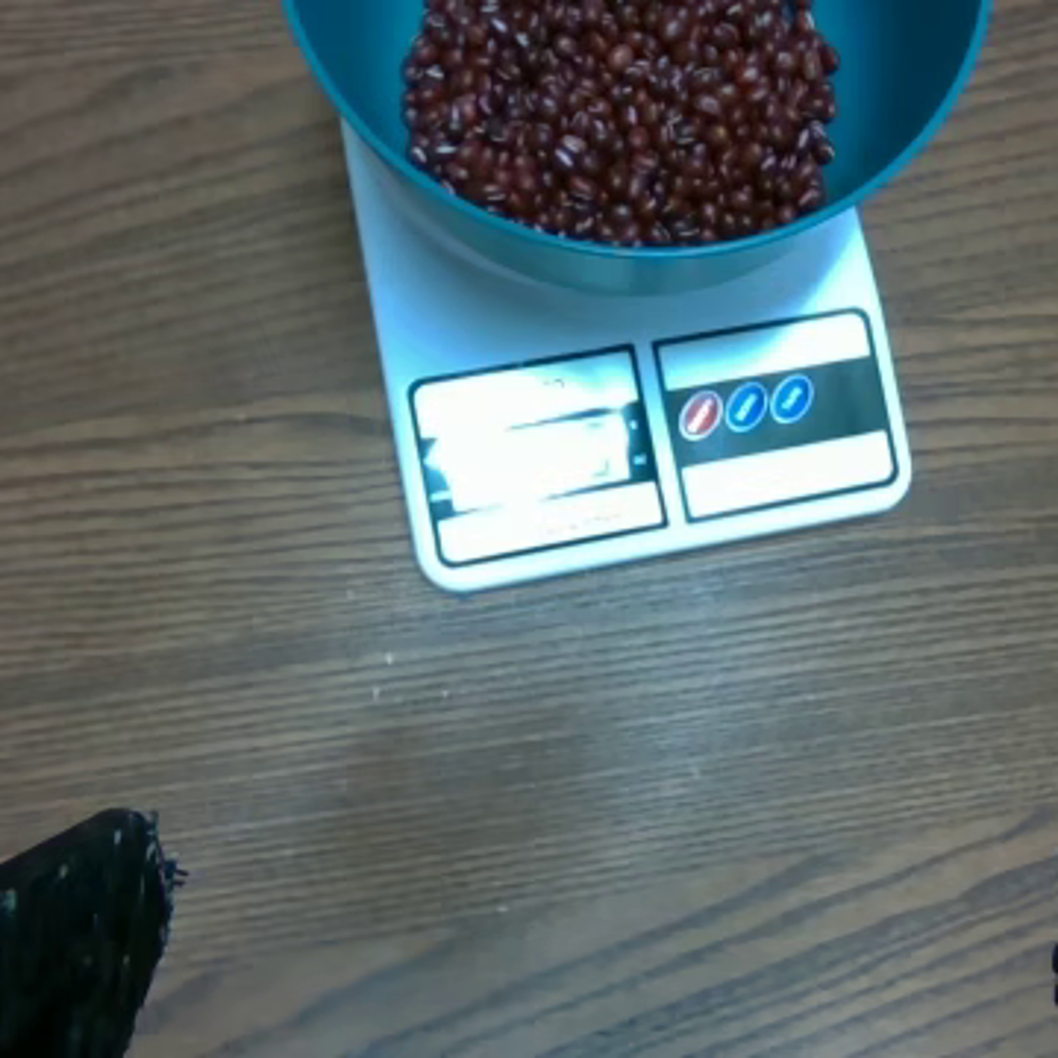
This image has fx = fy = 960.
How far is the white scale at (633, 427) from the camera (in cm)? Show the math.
Physical size ~ 15.2 cm
Opposite edges: (383, 365), (871, 274)
Size in pixels = sqrt((871 - 383)**2 + (365 - 274)**2) = 496 px
Depth = focal length * physical size / size in pixels = 960 * 15.2 / 496 = 29.4 cm
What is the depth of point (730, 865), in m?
0.286
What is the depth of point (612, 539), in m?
0.284
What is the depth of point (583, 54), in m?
0.260
